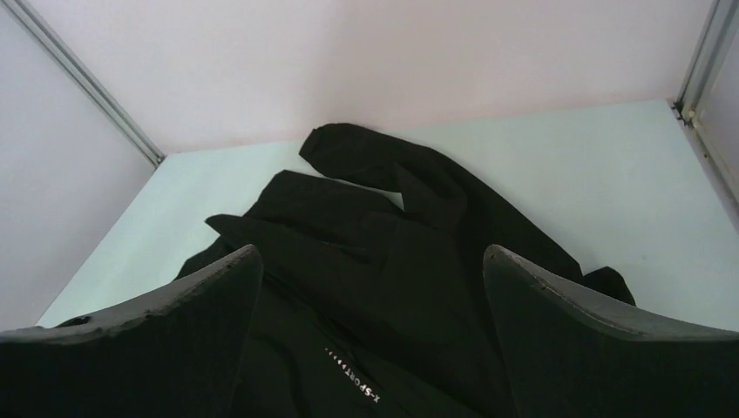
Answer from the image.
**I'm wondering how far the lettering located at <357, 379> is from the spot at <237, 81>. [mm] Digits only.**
636

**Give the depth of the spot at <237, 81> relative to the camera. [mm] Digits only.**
780

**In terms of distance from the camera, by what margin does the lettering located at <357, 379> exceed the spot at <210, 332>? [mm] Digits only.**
338

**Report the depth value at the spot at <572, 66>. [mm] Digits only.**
635

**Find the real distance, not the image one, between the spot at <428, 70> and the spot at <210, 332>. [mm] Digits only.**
667

